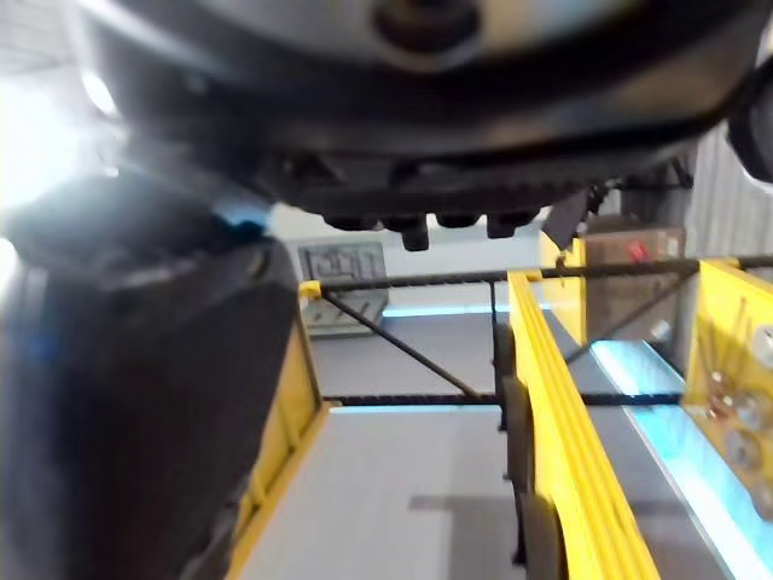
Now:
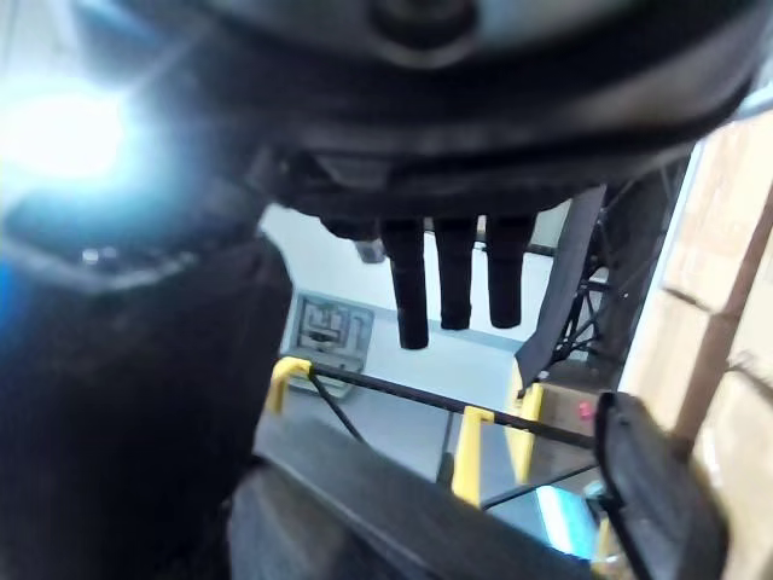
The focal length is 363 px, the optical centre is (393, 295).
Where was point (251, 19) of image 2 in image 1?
on the gripper
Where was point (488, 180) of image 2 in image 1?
on the gripper
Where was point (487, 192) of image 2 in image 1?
on the gripper
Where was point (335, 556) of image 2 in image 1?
out of view
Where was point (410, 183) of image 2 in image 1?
on the gripper
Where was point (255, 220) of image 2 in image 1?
on the gripper
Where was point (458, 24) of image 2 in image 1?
on the gripper
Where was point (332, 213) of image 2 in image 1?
on the gripper
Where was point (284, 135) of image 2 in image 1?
on the gripper
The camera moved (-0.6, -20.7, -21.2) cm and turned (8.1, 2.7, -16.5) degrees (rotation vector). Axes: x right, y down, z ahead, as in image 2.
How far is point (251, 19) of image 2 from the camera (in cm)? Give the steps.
Match in image 1: it moves with the camera, so can't triangulate
Estimated depth ≈ 4.2 cm
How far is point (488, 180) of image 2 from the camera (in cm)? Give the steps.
Match in image 1: it moves with the camera, so can't triangulate
Estimated depth ≈ 6.3 cm
